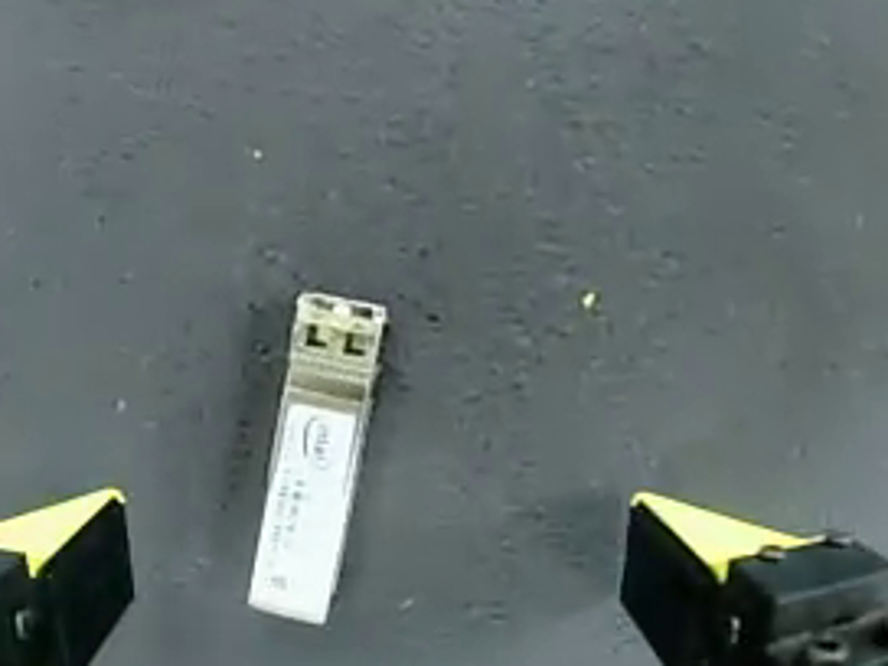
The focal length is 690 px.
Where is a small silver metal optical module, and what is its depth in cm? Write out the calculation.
Pixel: (318, 504)
Edges: (271, 451), (361, 466)
Size in the image = sqrt((361 - 271)^2 + (466 - 451)^2) = 91 px
True size: about 1.5 cm
Depth = focal length * true size / size in the image = 690 * 1.5 / 91 = 11.4 cm
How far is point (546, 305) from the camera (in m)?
0.111
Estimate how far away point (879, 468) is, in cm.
10.3
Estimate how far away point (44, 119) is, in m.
0.120
